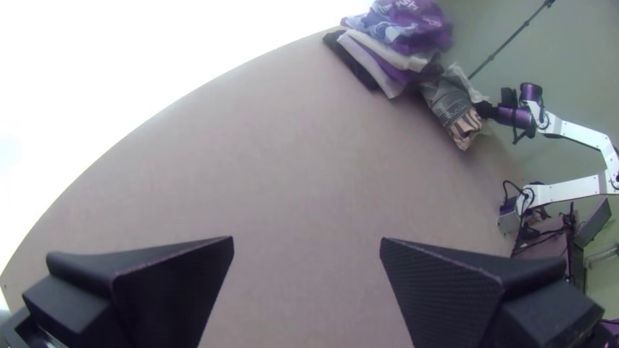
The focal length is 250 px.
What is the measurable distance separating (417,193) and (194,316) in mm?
443

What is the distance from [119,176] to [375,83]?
1.690 feet

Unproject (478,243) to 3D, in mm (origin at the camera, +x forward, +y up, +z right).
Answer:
(445, -152, 375)

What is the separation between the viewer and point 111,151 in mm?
306

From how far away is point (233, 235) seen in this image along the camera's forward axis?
321 millimetres

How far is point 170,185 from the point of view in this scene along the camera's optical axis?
1.048ft

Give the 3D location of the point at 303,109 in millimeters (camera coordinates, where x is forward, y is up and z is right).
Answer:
(436, 114, -11)

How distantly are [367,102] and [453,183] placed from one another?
0.258 meters

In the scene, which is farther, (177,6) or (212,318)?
(177,6)

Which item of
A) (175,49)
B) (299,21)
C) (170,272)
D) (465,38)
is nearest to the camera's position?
(170,272)

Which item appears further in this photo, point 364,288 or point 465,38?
point 465,38

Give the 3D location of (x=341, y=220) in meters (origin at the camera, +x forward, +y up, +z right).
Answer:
(0.373, -0.071, 0.048)

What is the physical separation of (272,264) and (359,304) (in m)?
0.144

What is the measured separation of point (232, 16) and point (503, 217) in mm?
790

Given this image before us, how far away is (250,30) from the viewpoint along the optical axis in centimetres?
49.1

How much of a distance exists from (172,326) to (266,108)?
15.48 inches

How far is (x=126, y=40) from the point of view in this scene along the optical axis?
286mm

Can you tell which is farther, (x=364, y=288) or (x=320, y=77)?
(x=320, y=77)

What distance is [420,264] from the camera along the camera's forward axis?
7.7cm

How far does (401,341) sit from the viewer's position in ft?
1.055

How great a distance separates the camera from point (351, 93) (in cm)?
48.8

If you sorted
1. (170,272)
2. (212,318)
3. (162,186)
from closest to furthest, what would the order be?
1. (170,272)
2. (212,318)
3. (162,186)

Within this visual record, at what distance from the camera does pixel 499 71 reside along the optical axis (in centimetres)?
98.5
